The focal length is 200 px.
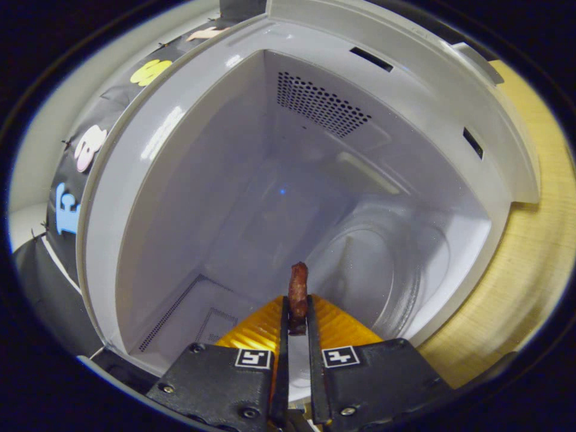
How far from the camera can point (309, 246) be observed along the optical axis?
35.2 cm

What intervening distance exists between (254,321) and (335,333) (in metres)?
0.047

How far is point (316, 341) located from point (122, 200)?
124 mm

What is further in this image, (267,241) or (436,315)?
(267,241)

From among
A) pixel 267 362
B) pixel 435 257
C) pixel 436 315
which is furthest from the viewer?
pixel 435 257

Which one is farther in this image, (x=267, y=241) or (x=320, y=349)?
(x=267, y=241)

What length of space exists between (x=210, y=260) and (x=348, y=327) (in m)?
0.334

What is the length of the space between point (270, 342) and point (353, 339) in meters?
0.041

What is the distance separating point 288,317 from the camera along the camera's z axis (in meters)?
0.109

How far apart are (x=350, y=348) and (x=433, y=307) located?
0.254ft

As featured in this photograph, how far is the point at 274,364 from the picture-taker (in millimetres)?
58

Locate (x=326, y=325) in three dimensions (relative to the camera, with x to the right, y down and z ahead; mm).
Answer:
(22, 70, 92)

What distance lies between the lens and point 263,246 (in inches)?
13.98

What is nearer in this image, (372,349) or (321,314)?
(372,349)

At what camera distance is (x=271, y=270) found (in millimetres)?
367

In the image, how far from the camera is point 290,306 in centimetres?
11.5

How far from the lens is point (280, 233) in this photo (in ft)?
1.146

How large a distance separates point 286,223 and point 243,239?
8.7 cm

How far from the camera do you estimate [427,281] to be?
0.350 ft

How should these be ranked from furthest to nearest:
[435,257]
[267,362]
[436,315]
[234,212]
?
1. [234,212]
2. [435,257]
3. [436,315]
4. [267,362]

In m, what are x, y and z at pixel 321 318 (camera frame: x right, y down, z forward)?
(0.021, 0.070, 0.100)

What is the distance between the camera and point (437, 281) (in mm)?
99

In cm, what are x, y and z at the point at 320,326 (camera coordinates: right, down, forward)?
(1.8, 7.0, 9.1)
